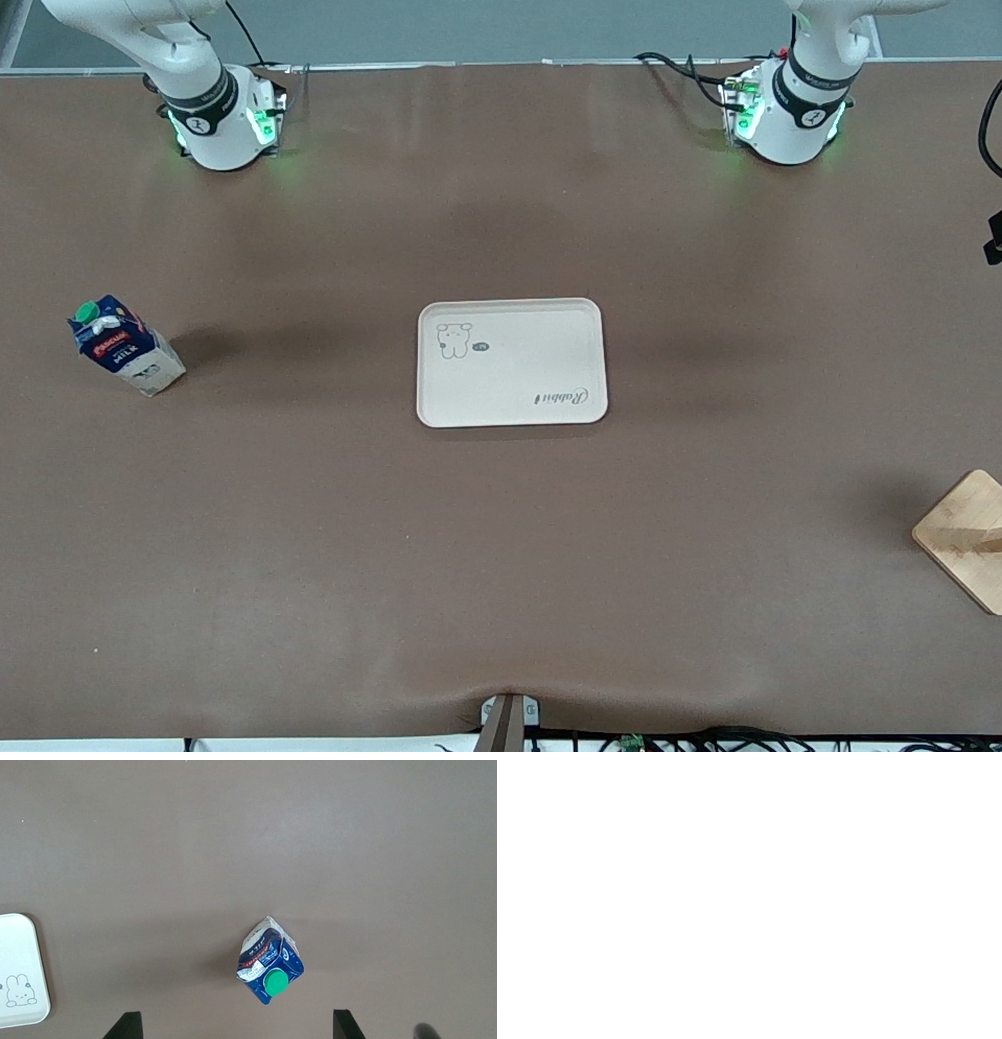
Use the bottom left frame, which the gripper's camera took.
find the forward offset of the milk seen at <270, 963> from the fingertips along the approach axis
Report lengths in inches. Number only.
10.2
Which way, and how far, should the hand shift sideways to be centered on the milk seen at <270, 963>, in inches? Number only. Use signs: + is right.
+1.1
